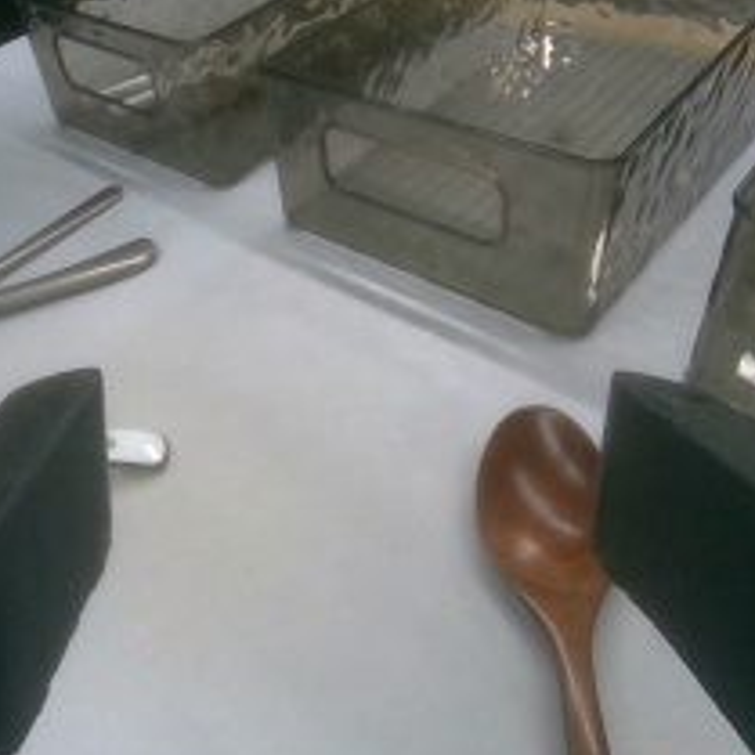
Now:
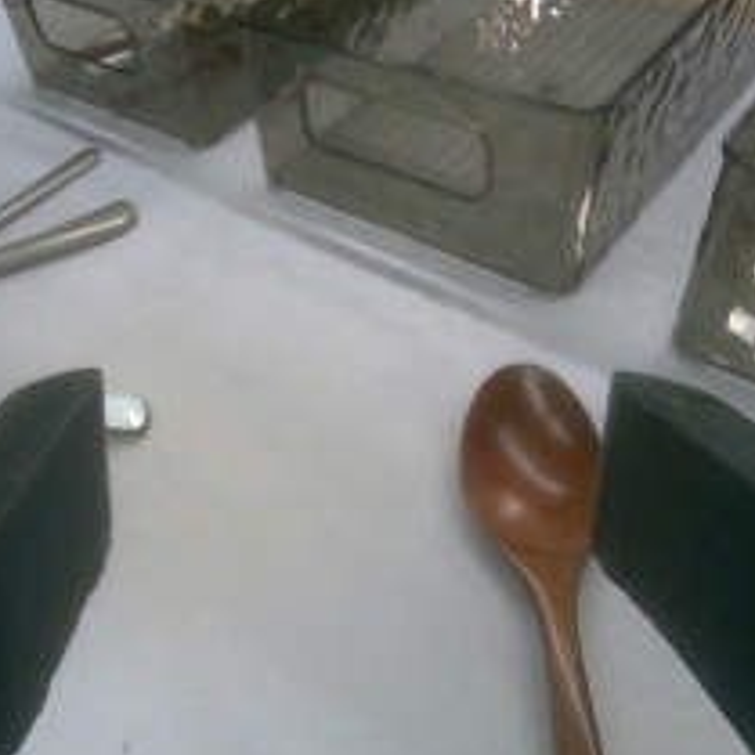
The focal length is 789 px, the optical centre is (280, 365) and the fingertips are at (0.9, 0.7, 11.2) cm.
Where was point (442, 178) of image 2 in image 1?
[457, 223]
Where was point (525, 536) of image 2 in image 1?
[540, 577]
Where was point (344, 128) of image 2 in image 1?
[361, 171]
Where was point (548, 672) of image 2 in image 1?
[564, 714]
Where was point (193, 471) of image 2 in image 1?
[209, 506]
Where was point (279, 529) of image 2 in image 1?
[295, 565]
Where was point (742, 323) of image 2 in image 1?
[752, 369]
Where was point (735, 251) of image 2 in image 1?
[745, 299]
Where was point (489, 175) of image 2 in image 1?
[504, 220]
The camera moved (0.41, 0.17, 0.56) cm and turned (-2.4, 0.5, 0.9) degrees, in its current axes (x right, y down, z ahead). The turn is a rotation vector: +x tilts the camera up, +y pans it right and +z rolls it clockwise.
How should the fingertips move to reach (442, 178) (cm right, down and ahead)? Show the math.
In image 1: (457, 223)
Lens distortion: small
Without the rotation = (457, 223) rotated by (2.4, -0.5, -0.9) degrees = (449, 186)
Shift in y = 186 - 178 = 8 px, too small to triangulate
Depth by eye ≈ 28.8 cm
Right of the camera = (x - centre x) · depth / focal length = (442 - 280) · 28.8 / 789 = 5.9 cm
Down from the camera = (y - centre y) · depth / focal length = (178 - 365) · 28.8 / 789 = -6.8 cm
From the fingertips = (right, down, depth) - fingertips = (5.9, -6.8, 28.8) - (0.9, 0.7, 11.2) = (5.0, -7.5, 17.6) cm
Would closing now pinch that exact spot? no
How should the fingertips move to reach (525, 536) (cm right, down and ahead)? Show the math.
In image 1: (540, 577)
Lens distortion: small
Without the rotation = (540, 577) rotated by (2.4, -0.5, -0.9) degrees = (533, 537)
Shift in x = 533 - 525 = 8 px, too small to triangulate
Depth by eye ≈ 21.5 cm
Right of the camera = (x - centre x) · depth / focal length = (525 - 280) · 21.5 / 789 = 6.7 cm
Down from the camera = (y - centre y) · depth / focal length = (536 - 365) · 21.5 / 789 = 4.7 cm
From the fingertips = (right, down, depth) - fingertips = (6.7, 4.7, 21.5) - (0.9, 0.7, 11.2) = (5.8, 4.0, 10.3) cm
Would closing now pinch that exact spot? no
